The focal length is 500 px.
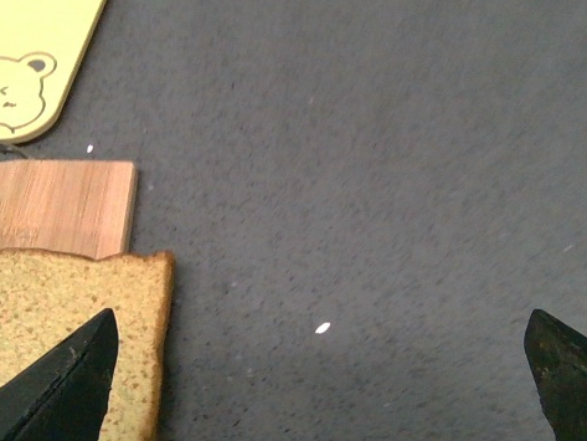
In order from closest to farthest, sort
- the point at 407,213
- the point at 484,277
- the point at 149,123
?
the point at 484,277 < the point at 407,213 < the point at 149,123

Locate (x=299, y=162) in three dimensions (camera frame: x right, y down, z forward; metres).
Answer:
(0.004, -0.042, 0.356)

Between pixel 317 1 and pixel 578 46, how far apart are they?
0.243 meters

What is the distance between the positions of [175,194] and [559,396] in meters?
0.276

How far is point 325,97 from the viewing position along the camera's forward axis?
0.395 metres

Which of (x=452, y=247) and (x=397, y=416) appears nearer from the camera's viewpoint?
(x=397, y=416)

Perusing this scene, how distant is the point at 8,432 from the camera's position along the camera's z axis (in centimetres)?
6.6

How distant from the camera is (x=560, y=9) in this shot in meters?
0.486

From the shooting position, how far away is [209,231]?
0.318 metres

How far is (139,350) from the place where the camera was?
0.247m

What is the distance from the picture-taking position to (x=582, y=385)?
0.086 m

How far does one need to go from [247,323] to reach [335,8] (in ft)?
1.051

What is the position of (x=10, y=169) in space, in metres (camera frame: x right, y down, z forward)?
(-0.186, -0.033, 0.315)

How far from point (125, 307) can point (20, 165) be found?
13.6cm

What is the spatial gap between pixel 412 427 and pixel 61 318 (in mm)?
196

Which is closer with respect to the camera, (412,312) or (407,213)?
(412,312)

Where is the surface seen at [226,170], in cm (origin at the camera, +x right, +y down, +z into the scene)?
(-4.7, -3.5, 34.6)

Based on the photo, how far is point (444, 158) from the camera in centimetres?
36.8

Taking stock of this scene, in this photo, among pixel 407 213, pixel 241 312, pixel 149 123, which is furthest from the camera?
pixel 149 123

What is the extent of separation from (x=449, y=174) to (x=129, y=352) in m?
0.247

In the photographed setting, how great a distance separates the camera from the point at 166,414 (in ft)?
0.847

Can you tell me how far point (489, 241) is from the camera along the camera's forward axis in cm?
33.2

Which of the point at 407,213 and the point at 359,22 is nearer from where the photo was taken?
the point at 407,213
